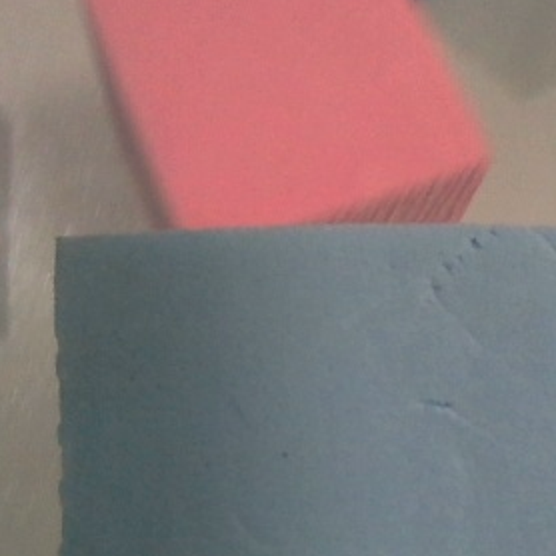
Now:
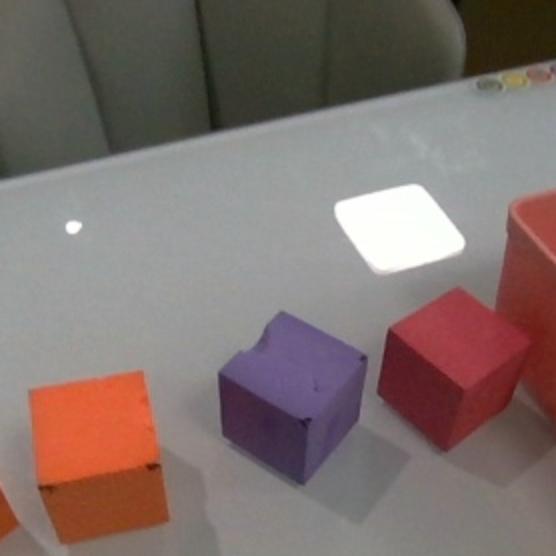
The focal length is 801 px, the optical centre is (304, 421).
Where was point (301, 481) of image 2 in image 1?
out of view
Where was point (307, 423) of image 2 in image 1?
out of view
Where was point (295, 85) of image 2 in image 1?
out of view
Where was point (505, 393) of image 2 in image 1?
out of view
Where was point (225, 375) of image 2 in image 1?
out of view
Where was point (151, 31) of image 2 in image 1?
out of view
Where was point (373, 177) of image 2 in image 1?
out of view
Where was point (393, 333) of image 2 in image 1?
out of view
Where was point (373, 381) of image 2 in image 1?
out of view
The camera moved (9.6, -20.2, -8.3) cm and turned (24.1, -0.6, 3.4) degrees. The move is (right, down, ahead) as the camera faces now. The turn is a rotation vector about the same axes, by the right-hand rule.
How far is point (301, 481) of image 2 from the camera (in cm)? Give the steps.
Same point in image 1: out of view, so can't triangulate
Estimated depth ≈ 45.6 cm
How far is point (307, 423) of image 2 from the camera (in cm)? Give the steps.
Same point in image 1: out of view, so can't triangulate
Estimated depth ≈ 41.5 cm
